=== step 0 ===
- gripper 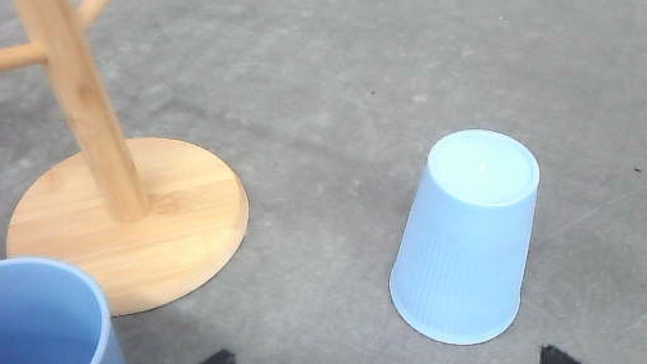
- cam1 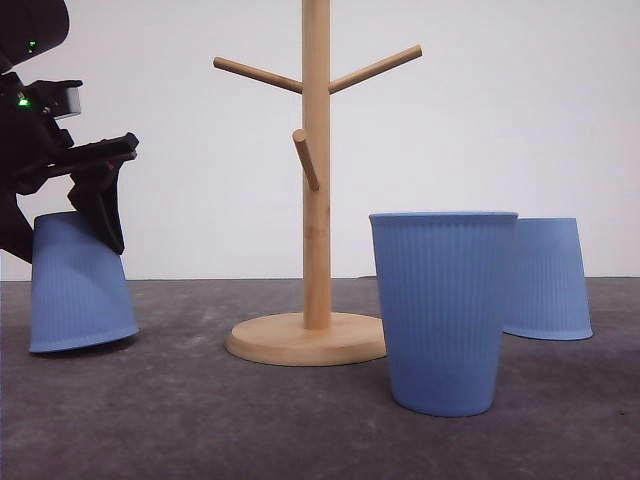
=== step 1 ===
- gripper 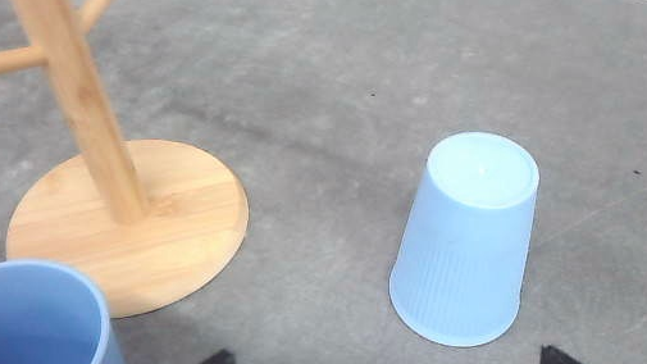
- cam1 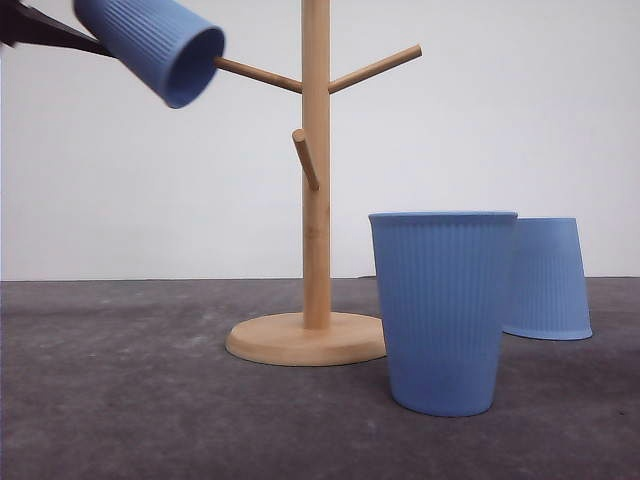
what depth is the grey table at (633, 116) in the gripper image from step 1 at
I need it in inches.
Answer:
19.8in.
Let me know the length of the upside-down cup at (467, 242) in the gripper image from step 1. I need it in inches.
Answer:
5.0in.
